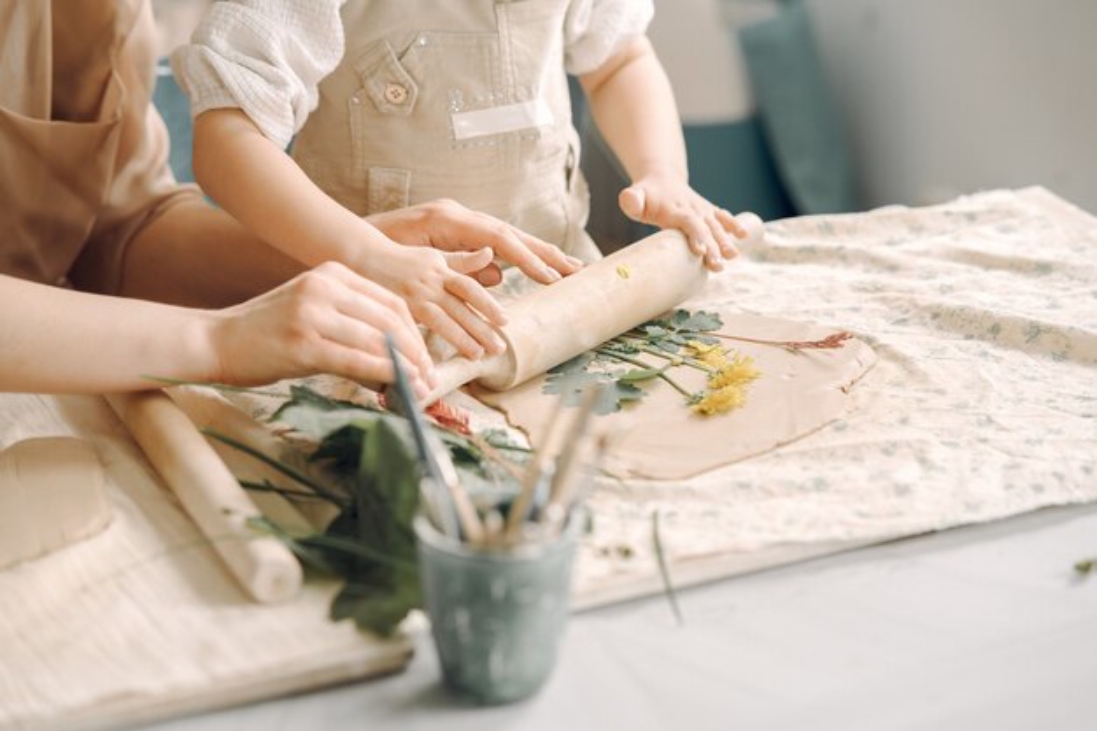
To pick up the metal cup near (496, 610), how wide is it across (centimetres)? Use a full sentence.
The physical width of the metal cup near (496, 610) comes out to 9.1cm.
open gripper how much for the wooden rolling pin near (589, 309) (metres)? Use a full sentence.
The span of the wooden rolling pin near (589, 309) from edge to edge is 0.062m.
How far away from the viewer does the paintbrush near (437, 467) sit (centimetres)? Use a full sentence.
The camera sees the paintbrush near (437, 467) at a depth of 119.7cm.
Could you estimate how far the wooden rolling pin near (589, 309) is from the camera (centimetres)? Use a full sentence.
The camera is separated from the wooden rolling pin near (589, 309) by 168.4cm.
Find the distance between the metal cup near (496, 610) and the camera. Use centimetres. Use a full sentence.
Measured from the camera, the metal cup near (496, 610) is 117.8cm away.
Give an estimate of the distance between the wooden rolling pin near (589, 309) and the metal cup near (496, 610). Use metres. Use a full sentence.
Taking depth into account, the wooden rolling pin near (589, 309) and the metal cup near (496, 610) are 0.546m apart.
